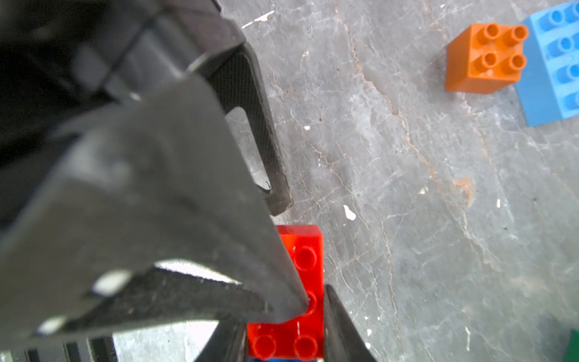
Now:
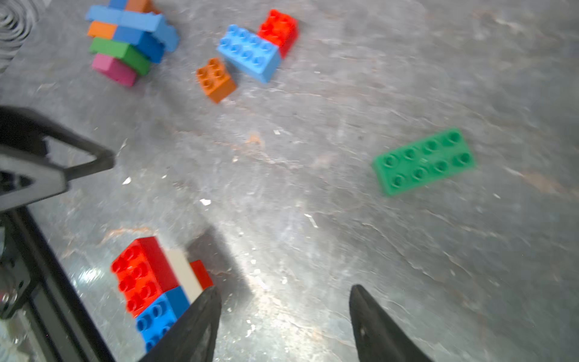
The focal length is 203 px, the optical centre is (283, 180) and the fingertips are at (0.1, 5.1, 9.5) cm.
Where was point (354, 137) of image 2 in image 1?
[576, 287]
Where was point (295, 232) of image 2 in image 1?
[440, 338]
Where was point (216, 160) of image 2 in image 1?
[396, 170]
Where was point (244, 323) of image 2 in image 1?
out of view
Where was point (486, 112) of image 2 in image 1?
out of view
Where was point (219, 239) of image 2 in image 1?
[341, 274]
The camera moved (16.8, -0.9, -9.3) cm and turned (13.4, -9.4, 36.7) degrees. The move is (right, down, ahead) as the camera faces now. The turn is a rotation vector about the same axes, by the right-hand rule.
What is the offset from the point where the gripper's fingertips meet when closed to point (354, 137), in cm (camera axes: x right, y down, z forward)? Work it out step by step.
Same point in image 1: (576, 287)
Lens distortion: small
With the camera's turn undone = (576, 287) rotated by (-13.4, 9.4, -36.7) degrees = (761, 93)
Parallax in x = 761 - 354 = 407 px
Pixels from centre = 761 - 283 = 478 px
Depth = (focal length * move right - pixels from centre * move ahead) / parallax = (203 * 16.8 - 478 * (-9.3)) / 407 = (3410.4 - (-4445.4)) / 407 = 7855.8 / 407 = 19.3 cm
Right of the camera ~ 6.7 cm
Down from the camera ~ -3.8 cm
Offset = (right, down, depth) - fingertips = (6.7, -3.8, 19.3) - (0.1, 5.1, 9.5) = (6.6, -8.9, 9.8) cm
If I closed now, would that point be between the fingertips? no
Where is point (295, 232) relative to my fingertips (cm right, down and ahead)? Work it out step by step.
Same point in image 1: (440, 338)
Lens distortion: small
With the camera's turn undone = (440, 338) rotated by (-13.4, 9.4, -36.7) degrees = (657, 268)
Parallax in x = 657 - 295 = 362 px
Pixels from centre = 657 - 283 = 374 px
Depth = (focal length * move right - pixels from centre * move ahead) / parallax = (203 * 16.8 - 374 * (-9.3)) / 362 = (3410.4 - (-3478.2)) / 362 = 6888.6 / 362 = 19.0 cm
Right of the camera ~ 1.1 cm
Down from the camera ~ 4.6 cm
Offset = (right, down, depth) - fingertips = (1.1, 4.6, 19.0) - (0.1, 5.1, 9.5) = (1.0, -0.5, 9.5) cm
If I closed now, would that point be between the fingertips? no
